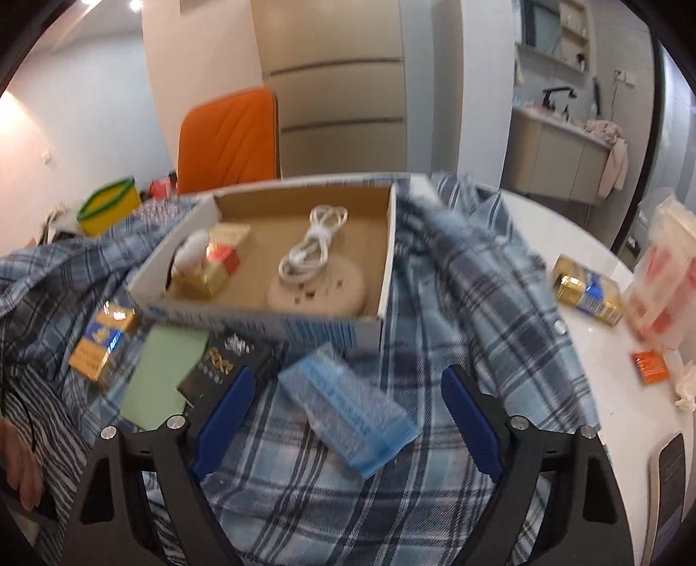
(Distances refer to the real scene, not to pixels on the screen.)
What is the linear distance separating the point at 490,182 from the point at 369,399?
4.205 ft

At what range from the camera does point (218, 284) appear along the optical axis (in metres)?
0.24

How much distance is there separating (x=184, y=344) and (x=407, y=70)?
1583 mm

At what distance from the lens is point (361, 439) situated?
0.12 meters

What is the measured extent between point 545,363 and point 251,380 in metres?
0.16

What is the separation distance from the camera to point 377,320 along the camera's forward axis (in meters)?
0.15

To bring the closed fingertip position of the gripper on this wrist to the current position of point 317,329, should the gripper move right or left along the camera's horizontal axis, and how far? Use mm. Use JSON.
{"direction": "left", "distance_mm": 20}

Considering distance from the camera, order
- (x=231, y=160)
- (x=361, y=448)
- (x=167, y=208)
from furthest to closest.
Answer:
(x=231, y=160) > (x=167, y=208) > (x=361, y=448)

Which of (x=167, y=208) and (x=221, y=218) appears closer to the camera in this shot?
(x=221, y=218)

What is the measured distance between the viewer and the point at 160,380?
16.8 centimetres

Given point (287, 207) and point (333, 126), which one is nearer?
point (287, 207)

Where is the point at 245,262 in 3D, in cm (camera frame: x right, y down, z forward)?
(-10.8, -3.3, 26.7)

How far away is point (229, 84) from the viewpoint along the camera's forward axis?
41.41 inches

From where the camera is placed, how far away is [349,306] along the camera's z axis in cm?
19.5

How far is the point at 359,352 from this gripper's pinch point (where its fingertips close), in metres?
0.06

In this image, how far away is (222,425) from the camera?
72mm

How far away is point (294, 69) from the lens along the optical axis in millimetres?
693

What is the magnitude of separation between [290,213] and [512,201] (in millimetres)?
320

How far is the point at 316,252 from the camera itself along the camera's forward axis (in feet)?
0.76

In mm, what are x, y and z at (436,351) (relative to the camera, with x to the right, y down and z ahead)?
(61, 39, 175)

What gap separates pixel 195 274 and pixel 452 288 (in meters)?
0.23

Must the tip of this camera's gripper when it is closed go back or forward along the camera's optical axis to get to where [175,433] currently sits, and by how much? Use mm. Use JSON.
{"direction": "back", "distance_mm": 71}

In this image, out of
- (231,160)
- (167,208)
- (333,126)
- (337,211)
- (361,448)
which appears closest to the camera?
(361,448)

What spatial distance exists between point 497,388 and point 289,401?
0.14 m

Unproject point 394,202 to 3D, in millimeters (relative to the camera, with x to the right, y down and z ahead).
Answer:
(45, -88, 246)

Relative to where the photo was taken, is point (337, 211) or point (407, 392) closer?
point (407, 392)

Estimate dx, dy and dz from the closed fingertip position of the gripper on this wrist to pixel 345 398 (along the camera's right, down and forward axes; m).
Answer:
(-0.003, 0.019, 0.005)
